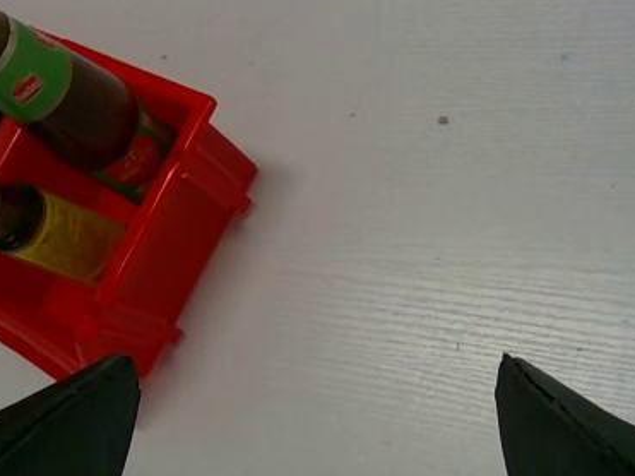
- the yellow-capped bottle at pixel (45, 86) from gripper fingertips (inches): 9
